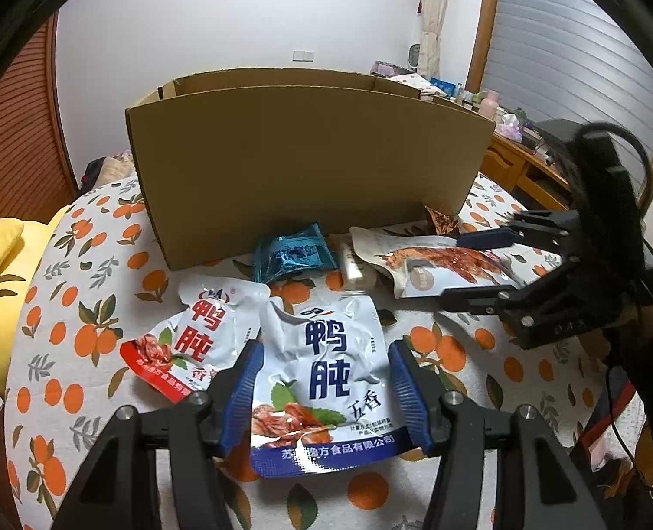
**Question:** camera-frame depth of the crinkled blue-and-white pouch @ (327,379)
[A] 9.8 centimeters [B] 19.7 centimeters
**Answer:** [A] 9.8 centimeters

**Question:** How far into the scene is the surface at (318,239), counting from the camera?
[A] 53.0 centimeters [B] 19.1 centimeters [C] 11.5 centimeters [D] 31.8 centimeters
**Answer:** [B] 19.1 centimeters

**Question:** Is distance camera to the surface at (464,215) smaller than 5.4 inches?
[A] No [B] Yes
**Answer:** [A] No

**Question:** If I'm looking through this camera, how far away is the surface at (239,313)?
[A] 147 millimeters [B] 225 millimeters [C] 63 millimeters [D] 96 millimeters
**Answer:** [A] 147 millimeters

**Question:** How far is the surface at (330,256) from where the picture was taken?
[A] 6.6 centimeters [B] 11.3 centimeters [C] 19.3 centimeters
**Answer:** [C] 19.3 centimeters

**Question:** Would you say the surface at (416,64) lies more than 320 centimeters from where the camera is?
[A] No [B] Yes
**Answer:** [A] No

